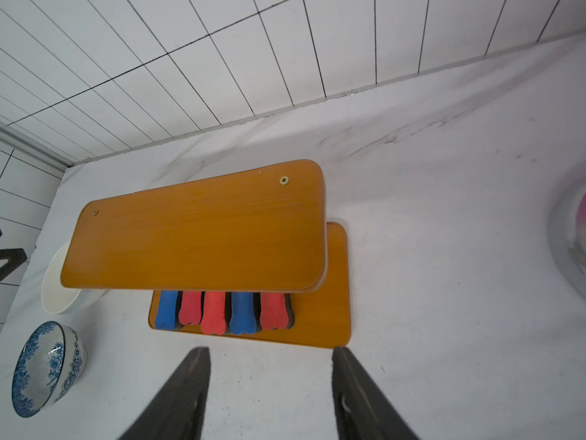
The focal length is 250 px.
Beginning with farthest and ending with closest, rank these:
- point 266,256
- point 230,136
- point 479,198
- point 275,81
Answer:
point 230,136 > point 275,81 > point 479,198 > point 266,256

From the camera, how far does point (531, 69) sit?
321mm

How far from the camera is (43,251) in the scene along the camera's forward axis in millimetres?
527

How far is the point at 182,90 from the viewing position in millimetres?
426

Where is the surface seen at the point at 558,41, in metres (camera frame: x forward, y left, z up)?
(0.326, -0.313, 0.198)

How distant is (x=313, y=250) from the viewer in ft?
0.561

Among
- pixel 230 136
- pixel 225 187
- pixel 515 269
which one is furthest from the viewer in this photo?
pixel 230 136

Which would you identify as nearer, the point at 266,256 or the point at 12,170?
the point at 266,256

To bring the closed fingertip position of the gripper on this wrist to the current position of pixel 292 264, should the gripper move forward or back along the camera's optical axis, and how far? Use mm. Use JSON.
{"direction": "forward", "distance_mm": 77}

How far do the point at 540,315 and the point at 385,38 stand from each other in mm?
340

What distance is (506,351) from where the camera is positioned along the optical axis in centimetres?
23.7

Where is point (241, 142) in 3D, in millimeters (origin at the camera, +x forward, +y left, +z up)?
(439, 95, 132)

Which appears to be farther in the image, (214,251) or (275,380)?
(275,380)

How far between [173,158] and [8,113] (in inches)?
15.59

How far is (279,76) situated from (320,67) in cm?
6.8

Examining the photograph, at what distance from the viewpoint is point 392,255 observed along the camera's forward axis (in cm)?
29.3

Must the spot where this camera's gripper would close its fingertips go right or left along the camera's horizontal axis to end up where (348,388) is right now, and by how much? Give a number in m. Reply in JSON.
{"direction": "right", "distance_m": 0.026}

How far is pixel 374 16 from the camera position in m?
0.327

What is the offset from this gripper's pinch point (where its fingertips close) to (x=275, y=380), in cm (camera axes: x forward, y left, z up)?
(18.9, 1.3, -12.2)

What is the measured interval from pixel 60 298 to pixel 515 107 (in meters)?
0.698

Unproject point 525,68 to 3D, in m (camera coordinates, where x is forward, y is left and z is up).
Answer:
(0.325, -0.276, 0.170)

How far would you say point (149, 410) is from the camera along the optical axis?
60 mm

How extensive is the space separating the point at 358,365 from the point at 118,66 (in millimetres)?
525

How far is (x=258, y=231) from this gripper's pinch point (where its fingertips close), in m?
0.106

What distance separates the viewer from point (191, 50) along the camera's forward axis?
1.194 feet

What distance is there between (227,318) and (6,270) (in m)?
0.233

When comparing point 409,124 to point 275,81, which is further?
point 275,81
